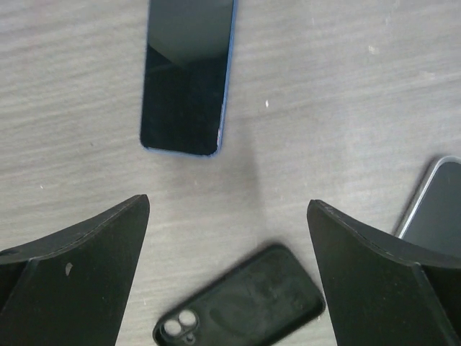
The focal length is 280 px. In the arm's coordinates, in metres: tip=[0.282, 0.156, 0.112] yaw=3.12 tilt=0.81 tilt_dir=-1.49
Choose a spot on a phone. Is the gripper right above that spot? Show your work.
Phone: pixel (189, 32)
Spot straight below the gripper: (239, 186)
Error right in the image ~ -0.041 m
Error up in the image ~ 0.126 m
Image right, in the arm's axes = (cos(yaw), sin(yaw)) = (cos(3.12), sin(3.12)) = (-1.000, 0.022)
Image up, in the arm's axes = (-sin(yaw), cos(yaw)) = (-0.022, -1.000)
Move = error right * image right + error up * image up = -0.041 * (-1.000, 0.022) + 0.126 * (-0.022, -1.000) = (0.038, -0.127) m
Target = tip + move = (0.282, 0.156) + (0.038, -0.127) = (0.320, 0.029) m
Distance to move = sqrt(0.038**2 + (-0.127)**2) = 0.133 m
Lined up (within 0.02 m)? 0.133 >= 0.02, so no
